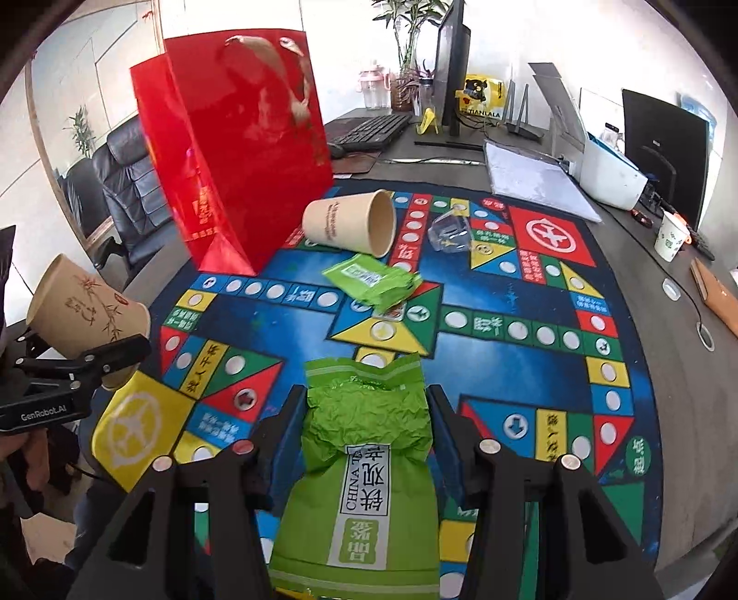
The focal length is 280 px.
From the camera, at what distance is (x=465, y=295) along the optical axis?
0.869 ft

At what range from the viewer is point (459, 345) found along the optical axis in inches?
9.00

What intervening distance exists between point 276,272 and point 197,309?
0.102m

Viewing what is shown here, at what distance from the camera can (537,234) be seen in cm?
33.0

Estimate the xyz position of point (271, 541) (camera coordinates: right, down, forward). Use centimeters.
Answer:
(-6.0, 14.5, 13.7)

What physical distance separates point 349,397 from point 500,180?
0.506 metres

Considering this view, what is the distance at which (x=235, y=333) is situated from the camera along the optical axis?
0.839 ft

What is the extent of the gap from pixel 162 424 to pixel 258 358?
0.114 m

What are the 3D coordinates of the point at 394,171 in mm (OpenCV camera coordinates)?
(57, -282, 486)

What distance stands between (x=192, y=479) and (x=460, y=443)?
0.080m

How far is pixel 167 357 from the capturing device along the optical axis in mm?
243

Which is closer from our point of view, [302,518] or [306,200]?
[302,518]

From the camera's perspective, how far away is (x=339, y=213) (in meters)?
0.271

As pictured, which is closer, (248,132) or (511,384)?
(511,384)

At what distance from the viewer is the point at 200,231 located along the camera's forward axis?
0.285 meters

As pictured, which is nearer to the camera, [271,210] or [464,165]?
[271,210]

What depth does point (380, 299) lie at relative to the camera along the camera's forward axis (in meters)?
0.244

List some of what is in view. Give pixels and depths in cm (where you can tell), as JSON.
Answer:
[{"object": "colourful game mat", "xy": [508, 351], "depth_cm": 21.9}, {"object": "clear plastic cup", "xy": [450, 233]}, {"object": "red bag", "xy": [240, 153], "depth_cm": 25.1}, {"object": "smaller green packet", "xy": [374, 282], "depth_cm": 26.9}, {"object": "green tea packet", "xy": [365, 466], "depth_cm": 9.1}]
